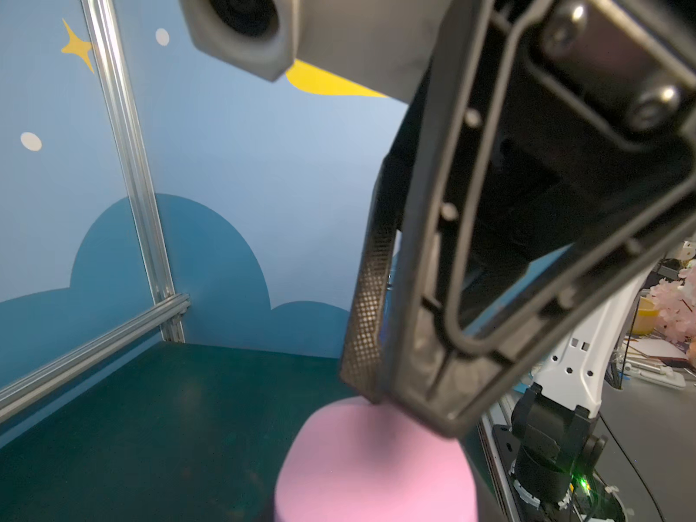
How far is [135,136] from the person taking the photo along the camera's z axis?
630 mm

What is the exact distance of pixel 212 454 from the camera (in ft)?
1.403

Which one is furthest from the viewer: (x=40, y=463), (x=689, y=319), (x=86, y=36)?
(x=689, y=319)

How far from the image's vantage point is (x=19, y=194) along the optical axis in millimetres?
484

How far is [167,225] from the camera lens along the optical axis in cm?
68.3

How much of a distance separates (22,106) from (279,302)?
0.484 metres

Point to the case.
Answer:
(373,466)

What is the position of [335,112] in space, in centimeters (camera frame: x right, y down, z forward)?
(-2.1, -25.3, 57.2)

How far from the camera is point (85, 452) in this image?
1.425 feet

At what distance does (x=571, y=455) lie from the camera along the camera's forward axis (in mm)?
302

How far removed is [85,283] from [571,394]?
30.75 inches

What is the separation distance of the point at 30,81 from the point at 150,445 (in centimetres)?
54.2

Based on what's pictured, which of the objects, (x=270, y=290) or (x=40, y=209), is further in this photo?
(x=270, y=290)

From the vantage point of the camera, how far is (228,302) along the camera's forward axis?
71.2cm

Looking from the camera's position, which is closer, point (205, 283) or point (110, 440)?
point (110, 440)

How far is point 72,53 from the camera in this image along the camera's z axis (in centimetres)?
55.8

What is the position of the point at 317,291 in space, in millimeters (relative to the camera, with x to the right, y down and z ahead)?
(-67, 70, 671)

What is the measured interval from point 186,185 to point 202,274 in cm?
18.2
